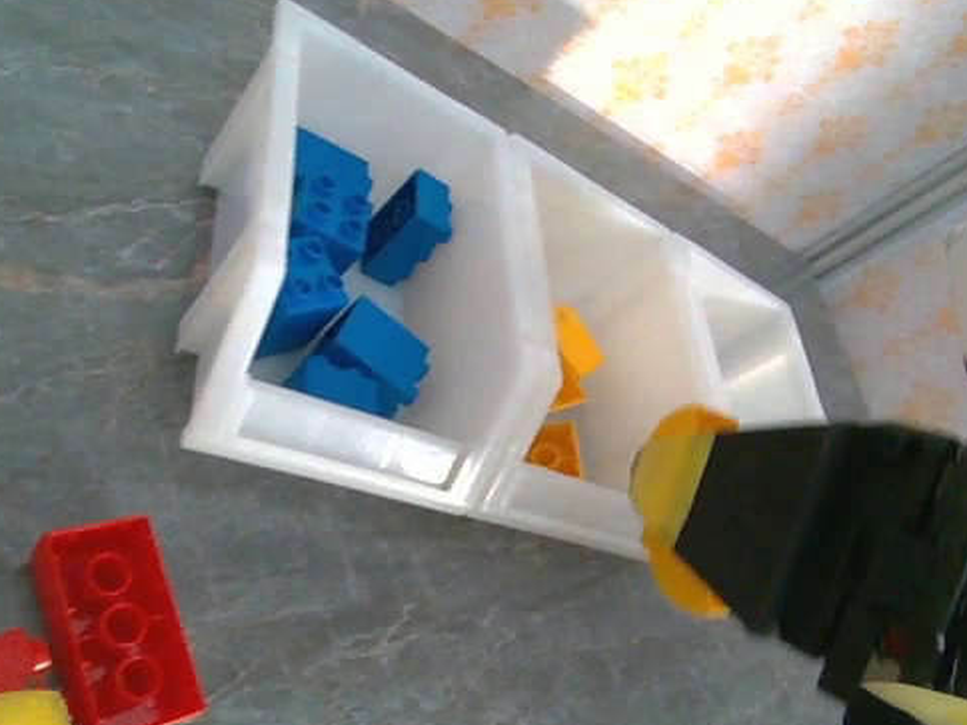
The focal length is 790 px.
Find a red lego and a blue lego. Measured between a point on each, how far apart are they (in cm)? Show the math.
Red lego: pixel (124, 666), depth: about 22.5 cm
Blue lego: pixel (408, 226), depth: about 35.7 cm
Gap in the image plane: about 17.9 cm
Depth gap = 35.7 - 22.5 = 13.2 cm
Distance = sqrt(gap in the image plane^2 + depth gap^2) = sqrt(17.9^2 + 13.2^2) = 22.2 cm
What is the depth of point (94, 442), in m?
0.270
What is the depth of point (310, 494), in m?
0.316
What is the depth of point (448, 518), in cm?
35.5
